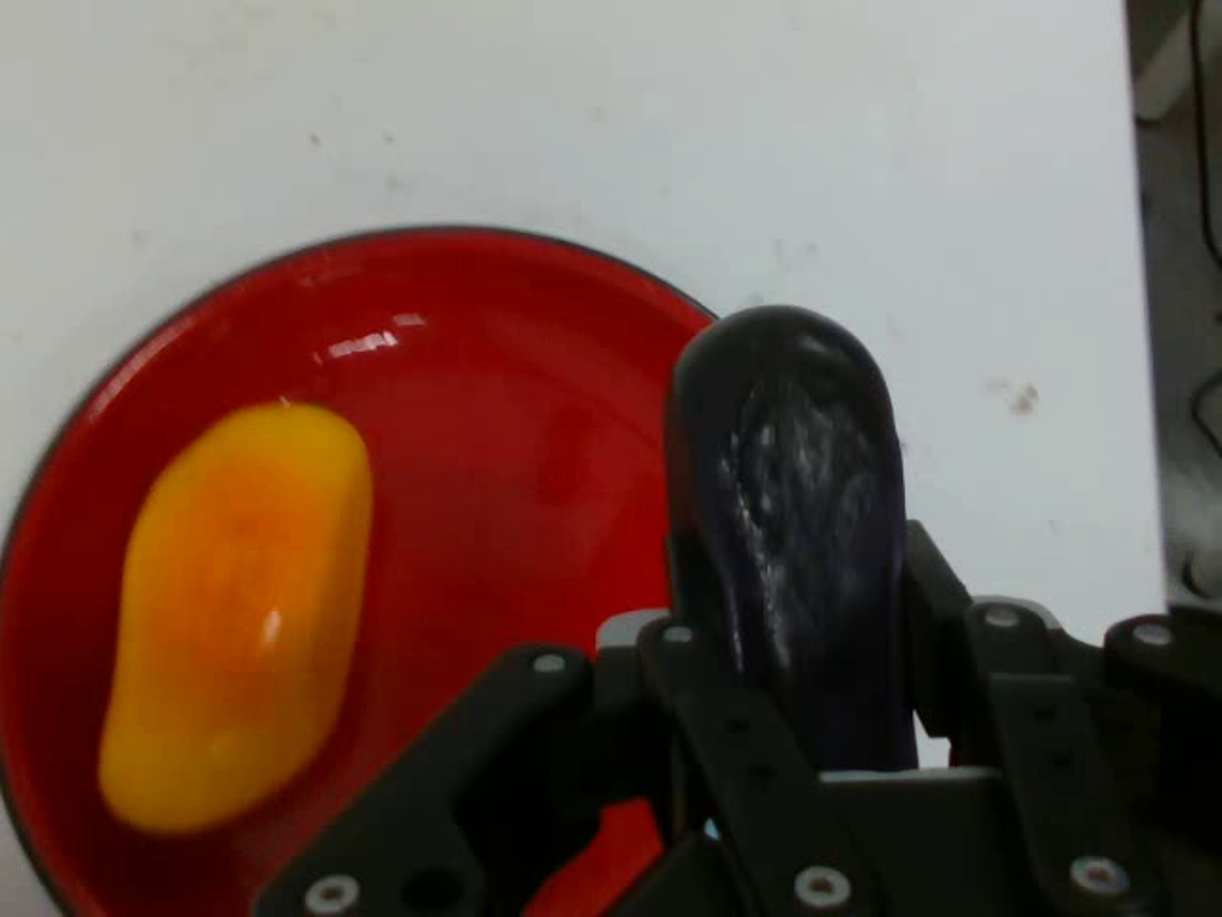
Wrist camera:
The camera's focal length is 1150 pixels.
**To push the yellow-orange mango out of the shot without it ever being centred, should the camera turn right or left?**
right

**If you covered the right half of this photo with your hand, would most of the yellow-orange mango still be visible?**
yes

